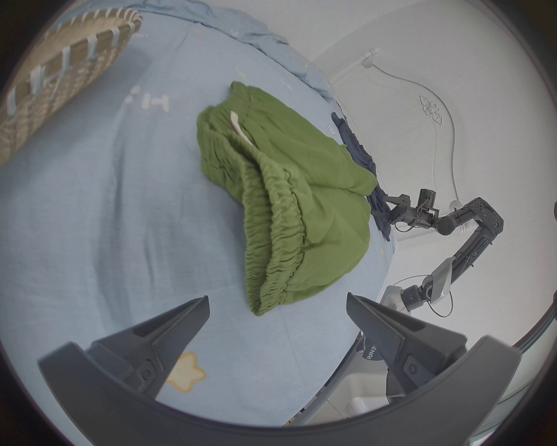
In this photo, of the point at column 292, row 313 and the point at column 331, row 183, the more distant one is the point at column 331, row 183.
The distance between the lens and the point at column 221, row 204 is 5.3 in.
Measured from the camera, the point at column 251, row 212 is 3.7 in away.
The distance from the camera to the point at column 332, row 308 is 7.6 in.
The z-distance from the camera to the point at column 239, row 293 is 4.8 in.
